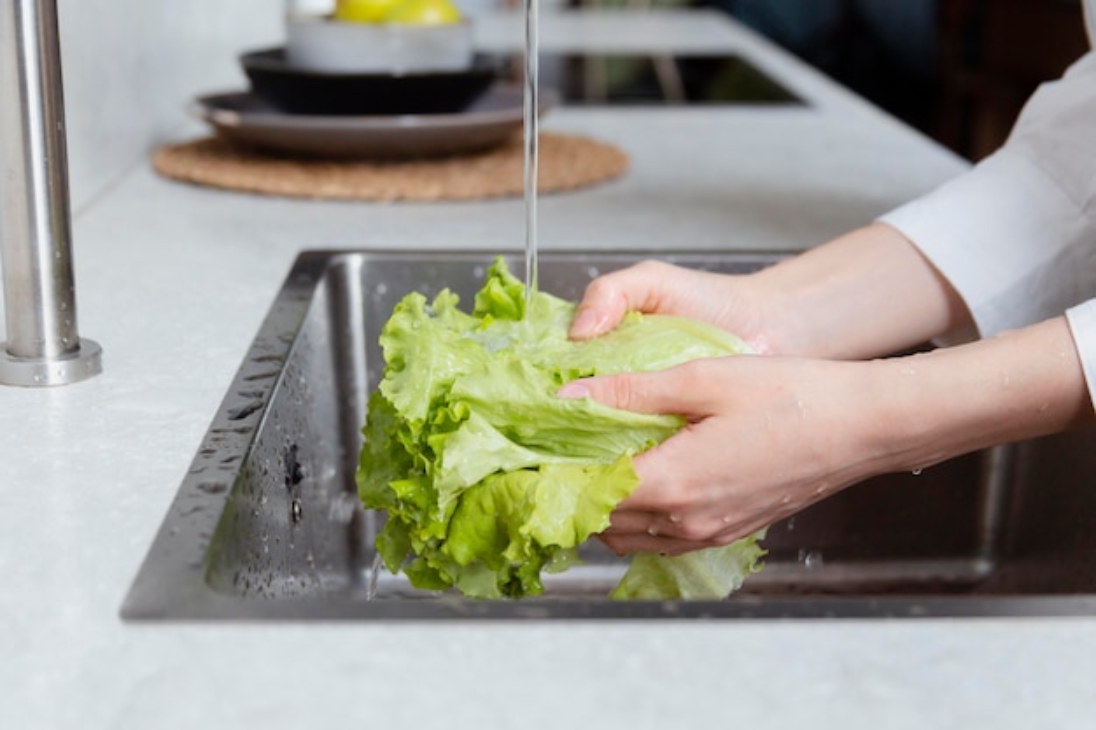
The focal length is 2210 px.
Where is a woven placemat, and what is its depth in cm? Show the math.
Position in the image: (391, 174)
Opposite edges: (160, 170), (625, 167)
Size in pixels = √((625 - 160)² + (170 - 167)²) = 465 px
Real size ≈ 37.7 cm
Depth = focal length × real size / size in pixels = 2210 × 37.7 / 465 = 179.2 cm
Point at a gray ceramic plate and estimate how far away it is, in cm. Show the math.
Position in the image: (370, 130)
Opposite edges: (191, 112), (555, 102)
Size in pixels = √((555 - 191)² + (112 - 102)²) = 364 px
Real size ≈ 29.3 cm
Depth = focal length × real size / size in pixels = 2210 × 29.3 / 364 = 177.9 cm
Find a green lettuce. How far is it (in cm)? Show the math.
Position in the image: (519, 445)
Opposite edges: (382, 386), (760, 550)
Size in pixels = √((760 - 382)² + (550 - 386)²) = 412 px
Real size ≈ 21.4 cm
Depth = focal length × real size / size in pixels = 2210 × 21.4 / 412 = 114.8 cm
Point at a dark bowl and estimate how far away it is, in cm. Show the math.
Position in the image: (365, 88)
Opposite edges: (251, 84), (485, 90)
Size in pixels = √((485 - 251)² + (90 - 84)²) = 234 px
Real size ≈ 19.0 cm
Depth = focal length × real size / size in pixels = 2210 × 19.0 / 234 = 179.4 cm
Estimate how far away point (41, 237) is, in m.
1.199
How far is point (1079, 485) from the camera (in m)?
1.356
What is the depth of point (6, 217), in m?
1.195
